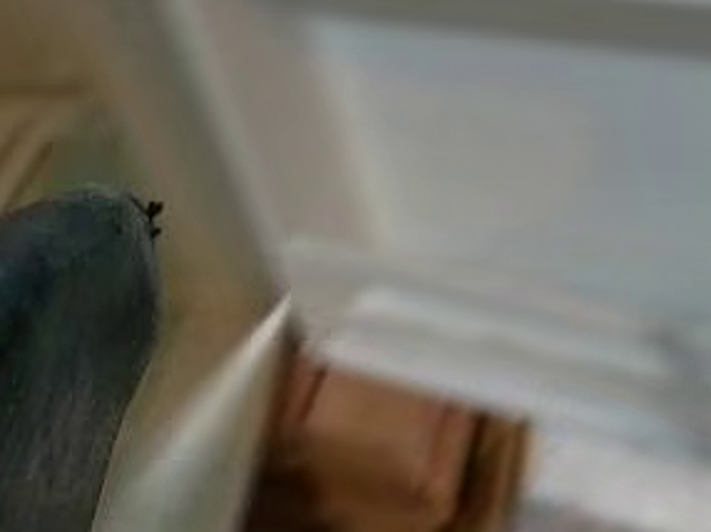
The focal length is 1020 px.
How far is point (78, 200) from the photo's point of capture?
9.5 cm

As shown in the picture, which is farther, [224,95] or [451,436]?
[451,436]

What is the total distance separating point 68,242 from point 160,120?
45.2 cm

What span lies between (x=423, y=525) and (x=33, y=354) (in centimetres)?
83.3

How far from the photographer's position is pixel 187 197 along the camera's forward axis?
1.833ft

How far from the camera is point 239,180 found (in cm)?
61.0

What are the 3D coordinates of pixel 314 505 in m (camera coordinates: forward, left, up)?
(0.869, 0.034, -0.200)

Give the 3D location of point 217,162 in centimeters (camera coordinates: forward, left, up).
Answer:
(59.1, 8.0, 6.0)

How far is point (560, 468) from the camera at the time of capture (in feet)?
3.142

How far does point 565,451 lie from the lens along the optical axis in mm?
966

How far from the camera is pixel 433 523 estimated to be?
87.6cm

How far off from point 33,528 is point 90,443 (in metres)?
0.013

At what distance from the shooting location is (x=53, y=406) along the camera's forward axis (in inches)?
3.15

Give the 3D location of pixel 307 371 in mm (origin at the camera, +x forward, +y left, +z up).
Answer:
(792, 37, -81)

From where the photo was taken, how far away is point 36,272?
0.077 metres

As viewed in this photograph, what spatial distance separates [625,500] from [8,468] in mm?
923

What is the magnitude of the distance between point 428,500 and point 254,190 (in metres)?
0.356

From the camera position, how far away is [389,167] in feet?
2.022
